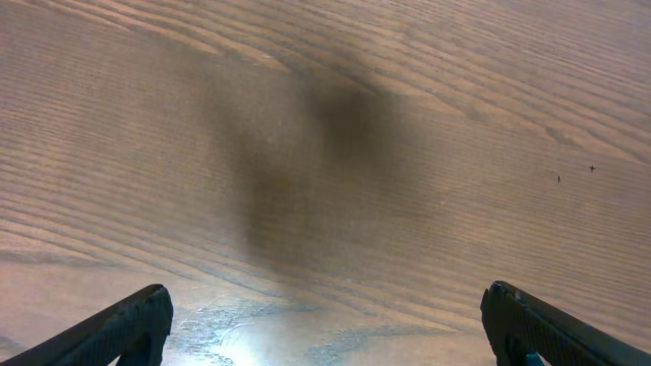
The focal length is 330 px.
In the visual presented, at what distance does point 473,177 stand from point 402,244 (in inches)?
3.47

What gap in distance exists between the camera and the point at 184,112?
262 millimetres

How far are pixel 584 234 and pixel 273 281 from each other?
10.66 inches

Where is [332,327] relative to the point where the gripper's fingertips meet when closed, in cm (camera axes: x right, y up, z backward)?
(0.4, -7.2, -14.7)

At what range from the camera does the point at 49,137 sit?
24.4 centimetres

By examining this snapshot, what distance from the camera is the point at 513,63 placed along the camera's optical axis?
316 millimetres

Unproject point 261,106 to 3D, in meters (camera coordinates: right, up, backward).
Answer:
(-0.054, 0.064, -0.272)

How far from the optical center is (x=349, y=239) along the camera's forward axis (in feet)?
0.85

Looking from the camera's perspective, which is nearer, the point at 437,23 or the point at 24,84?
the point at 24,84

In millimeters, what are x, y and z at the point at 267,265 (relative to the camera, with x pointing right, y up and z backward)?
(-45, -61, -245)

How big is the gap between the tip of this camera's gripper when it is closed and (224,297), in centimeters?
16.6

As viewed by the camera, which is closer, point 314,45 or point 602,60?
point 314,45

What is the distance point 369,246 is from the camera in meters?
0.26

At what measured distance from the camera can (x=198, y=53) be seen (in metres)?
0.28

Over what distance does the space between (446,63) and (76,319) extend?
35.6 centimetres

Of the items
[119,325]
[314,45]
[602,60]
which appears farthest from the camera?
[602,60]

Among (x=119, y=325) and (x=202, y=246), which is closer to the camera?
(x=119, y=325)

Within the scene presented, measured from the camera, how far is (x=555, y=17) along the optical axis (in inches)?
13.24

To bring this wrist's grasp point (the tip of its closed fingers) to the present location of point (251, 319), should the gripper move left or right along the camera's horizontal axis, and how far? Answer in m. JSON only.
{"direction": "left", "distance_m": 0.053}

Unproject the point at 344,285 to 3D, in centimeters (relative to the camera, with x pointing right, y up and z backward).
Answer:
(1.3, -7.7, -25.0)

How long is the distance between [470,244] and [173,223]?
0.23 m

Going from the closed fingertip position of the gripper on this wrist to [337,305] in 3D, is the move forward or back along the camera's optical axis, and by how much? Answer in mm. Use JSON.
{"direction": "forward", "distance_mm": 151}

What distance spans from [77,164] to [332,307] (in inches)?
8.52

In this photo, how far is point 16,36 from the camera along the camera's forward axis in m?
0.26

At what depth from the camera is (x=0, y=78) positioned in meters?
0.25

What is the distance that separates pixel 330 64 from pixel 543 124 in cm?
20.6

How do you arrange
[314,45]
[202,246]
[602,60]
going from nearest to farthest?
[202,246], [314,45], [602,60]
